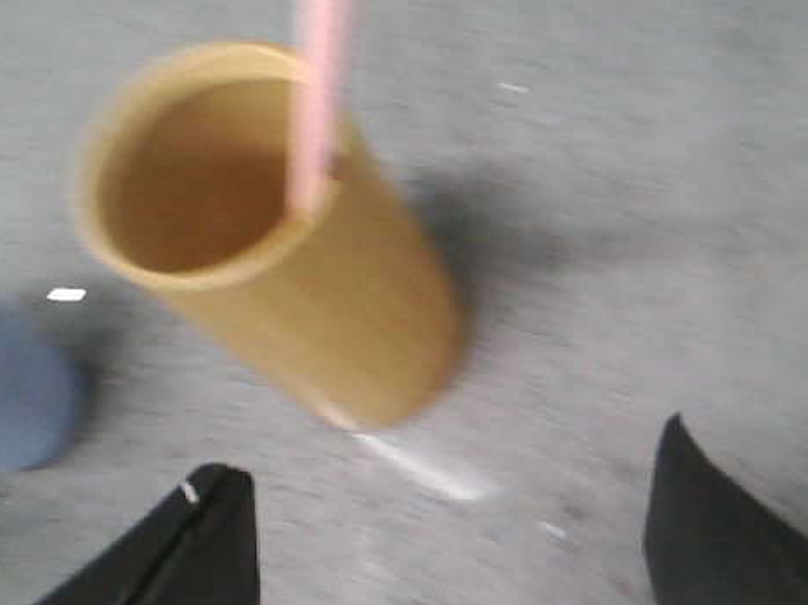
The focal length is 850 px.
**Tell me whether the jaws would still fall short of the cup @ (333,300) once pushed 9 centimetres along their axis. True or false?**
True

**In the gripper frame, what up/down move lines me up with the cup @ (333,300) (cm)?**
The up/down move of the end effector in its own frame that lines it up with the cup @ (333,300) is 2.4 centimetres down.

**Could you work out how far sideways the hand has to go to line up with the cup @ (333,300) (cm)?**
To be in line with the cup @ (333,300), the fingertips should slide 3.3 centimetres left.

